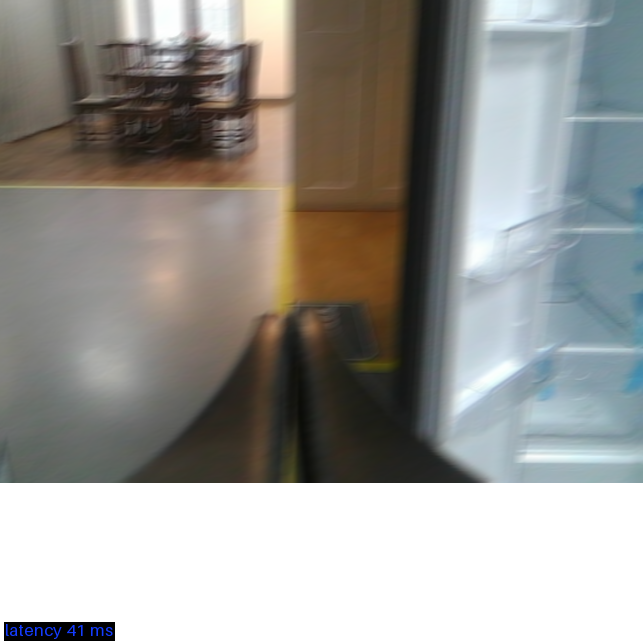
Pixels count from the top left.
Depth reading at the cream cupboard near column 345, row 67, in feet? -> about 11.5 ft
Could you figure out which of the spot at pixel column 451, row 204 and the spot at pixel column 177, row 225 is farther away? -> the spot at pixel column 177, row 225
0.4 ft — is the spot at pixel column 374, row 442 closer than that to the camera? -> yep
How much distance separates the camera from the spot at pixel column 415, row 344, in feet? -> about 3.2 ft
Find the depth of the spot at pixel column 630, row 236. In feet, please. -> about 4.8 ft
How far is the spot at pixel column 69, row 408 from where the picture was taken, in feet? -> about 5.6 ft
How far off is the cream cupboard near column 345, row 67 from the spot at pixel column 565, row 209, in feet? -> about 8.9 ft
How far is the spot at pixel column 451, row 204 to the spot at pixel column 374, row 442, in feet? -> about 2.8 ft
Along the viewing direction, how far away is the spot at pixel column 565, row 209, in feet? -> about 3.3 ft
